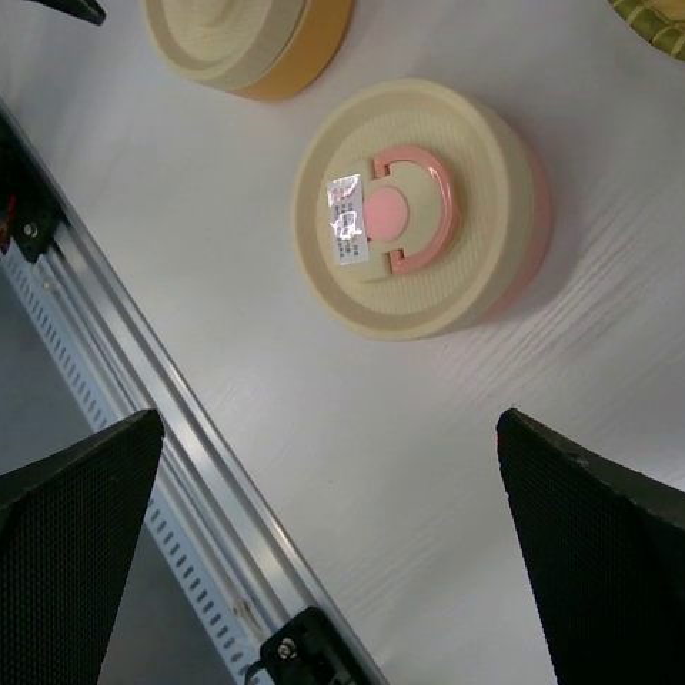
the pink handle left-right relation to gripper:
Right
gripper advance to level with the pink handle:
0.139 m
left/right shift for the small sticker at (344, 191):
Right: 0.007 m
